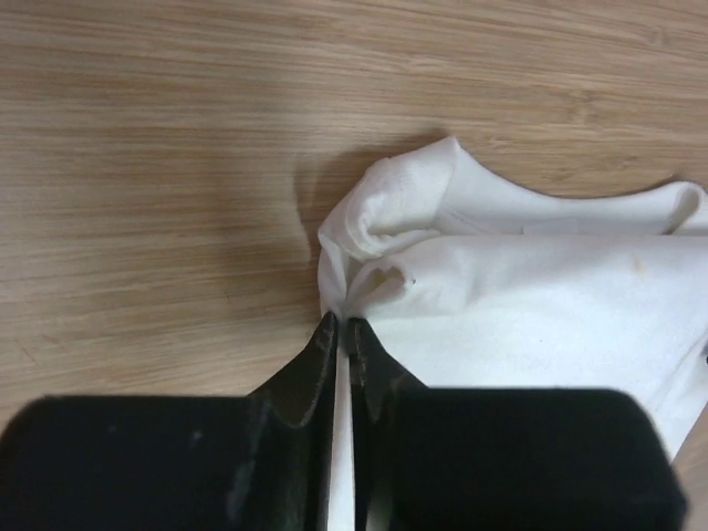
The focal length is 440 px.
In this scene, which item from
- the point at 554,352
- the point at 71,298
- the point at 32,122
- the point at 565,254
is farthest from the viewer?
the point at 554,352

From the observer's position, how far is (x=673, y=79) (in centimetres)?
16.5

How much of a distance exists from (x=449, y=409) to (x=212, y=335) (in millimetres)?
119

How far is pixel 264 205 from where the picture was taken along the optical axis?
0.125 metres

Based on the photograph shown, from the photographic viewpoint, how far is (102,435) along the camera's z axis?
3.2 centimetres

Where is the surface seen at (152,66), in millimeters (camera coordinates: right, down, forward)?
(-47, -46, 99)

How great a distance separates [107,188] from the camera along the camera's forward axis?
107 mm

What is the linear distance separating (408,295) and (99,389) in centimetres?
10.0

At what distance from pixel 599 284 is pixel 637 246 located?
2.6cm

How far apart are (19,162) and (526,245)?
154 millimetres

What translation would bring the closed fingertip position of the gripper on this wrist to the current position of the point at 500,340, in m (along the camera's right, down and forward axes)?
(0.063, 0.012, 0.030)

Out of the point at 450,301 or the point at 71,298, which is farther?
the point at 450,301

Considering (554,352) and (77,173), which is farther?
(554,352)

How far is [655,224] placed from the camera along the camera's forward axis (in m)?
0.195

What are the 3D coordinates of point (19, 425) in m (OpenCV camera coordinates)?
(-0.025, 0.012, 0.033)

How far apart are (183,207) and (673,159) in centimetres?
20.1

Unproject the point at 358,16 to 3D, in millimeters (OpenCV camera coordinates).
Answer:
(1, -65, 111)

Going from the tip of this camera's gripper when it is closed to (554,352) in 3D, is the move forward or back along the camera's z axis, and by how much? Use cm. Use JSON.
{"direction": "forward", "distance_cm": 5.0}

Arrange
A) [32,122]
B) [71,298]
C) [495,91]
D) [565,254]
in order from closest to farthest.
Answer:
[32,122]
[71,298]
[495,91]
[565,254]

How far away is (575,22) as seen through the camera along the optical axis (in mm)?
137

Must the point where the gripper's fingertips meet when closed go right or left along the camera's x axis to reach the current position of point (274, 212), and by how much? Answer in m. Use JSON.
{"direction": "left", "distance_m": 0.020}

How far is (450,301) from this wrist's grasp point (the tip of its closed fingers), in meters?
0.037

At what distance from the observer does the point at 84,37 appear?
9.2 cm

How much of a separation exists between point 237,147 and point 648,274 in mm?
178

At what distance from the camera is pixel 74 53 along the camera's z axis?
9.2 cm

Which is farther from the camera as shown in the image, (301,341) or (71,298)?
(301,341)

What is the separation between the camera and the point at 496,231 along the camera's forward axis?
0.160 meters
